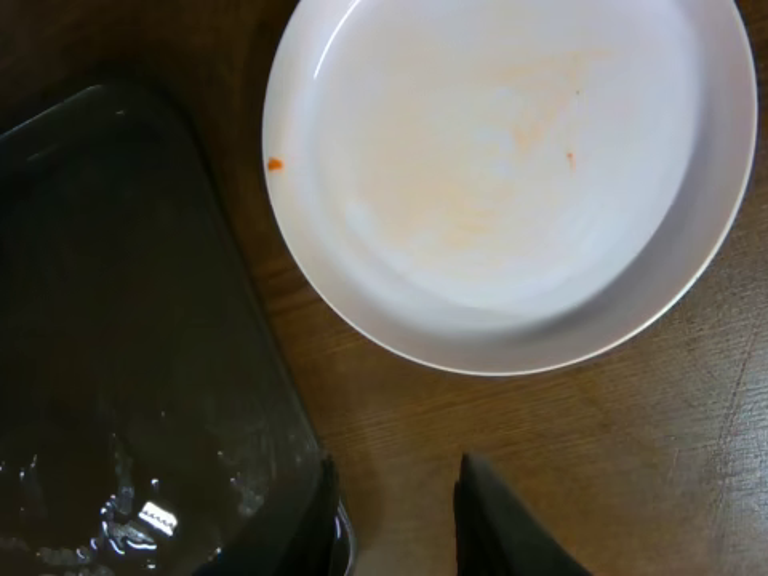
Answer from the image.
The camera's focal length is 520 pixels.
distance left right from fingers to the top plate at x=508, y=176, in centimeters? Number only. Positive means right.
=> +4.9
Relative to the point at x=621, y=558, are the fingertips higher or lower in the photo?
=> Higher.
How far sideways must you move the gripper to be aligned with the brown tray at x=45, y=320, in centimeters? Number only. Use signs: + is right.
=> -20.8
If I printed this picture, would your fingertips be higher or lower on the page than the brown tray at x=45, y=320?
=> Lower.
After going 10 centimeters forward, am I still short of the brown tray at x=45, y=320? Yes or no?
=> Yes.
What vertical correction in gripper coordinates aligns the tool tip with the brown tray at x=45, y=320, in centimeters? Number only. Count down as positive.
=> +7.5
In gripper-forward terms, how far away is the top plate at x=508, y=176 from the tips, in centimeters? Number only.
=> 15.0
